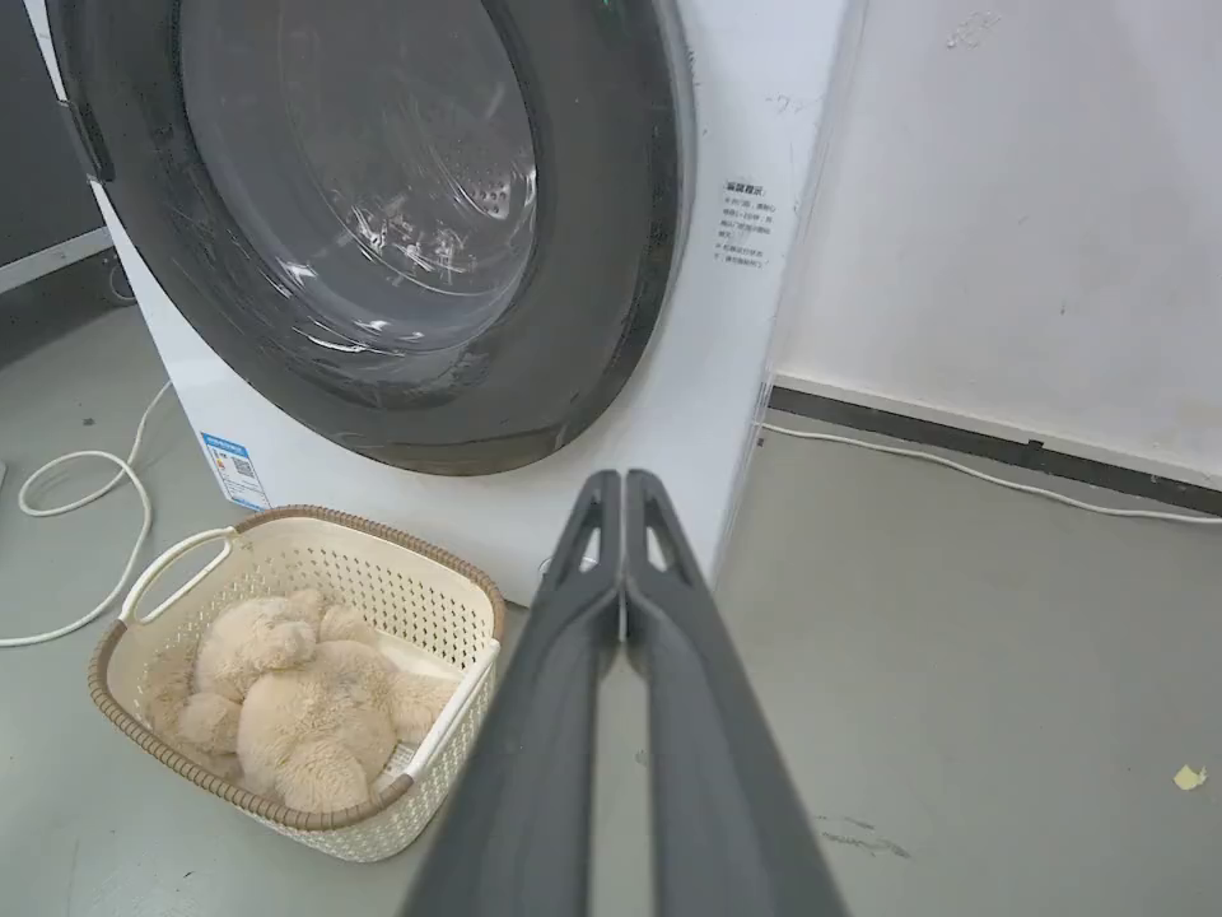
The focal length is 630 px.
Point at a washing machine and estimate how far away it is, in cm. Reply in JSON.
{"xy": [449, 199], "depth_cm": 46.9}
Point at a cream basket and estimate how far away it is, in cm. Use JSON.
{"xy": [302, 545], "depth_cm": 62.6}
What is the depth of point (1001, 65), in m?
0.680
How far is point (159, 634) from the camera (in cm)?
53.4
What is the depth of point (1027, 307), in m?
0.814
